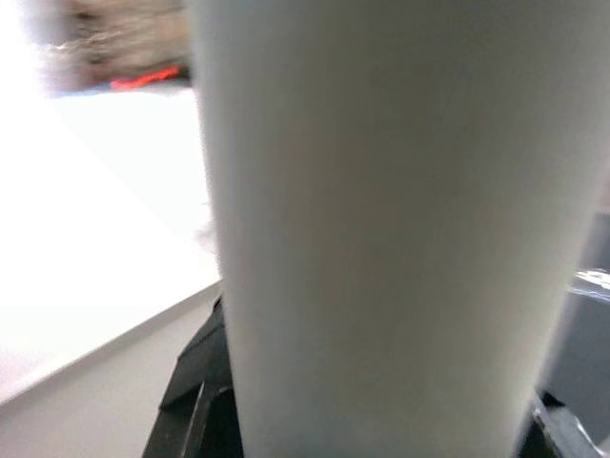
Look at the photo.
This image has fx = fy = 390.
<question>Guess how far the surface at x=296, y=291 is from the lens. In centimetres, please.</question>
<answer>5.0 centimetres</answer>
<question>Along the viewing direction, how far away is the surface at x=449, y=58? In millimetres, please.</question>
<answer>37 millimetres</answer>
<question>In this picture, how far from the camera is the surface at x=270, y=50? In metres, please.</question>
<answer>0.040 metres</answer>
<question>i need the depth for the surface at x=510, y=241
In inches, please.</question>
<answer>1.8 inches</answer>
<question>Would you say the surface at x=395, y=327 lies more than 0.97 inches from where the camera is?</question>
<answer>yes</answer>
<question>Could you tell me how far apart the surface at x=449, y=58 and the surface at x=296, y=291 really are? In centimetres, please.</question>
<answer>3.2 centimetres</answer>
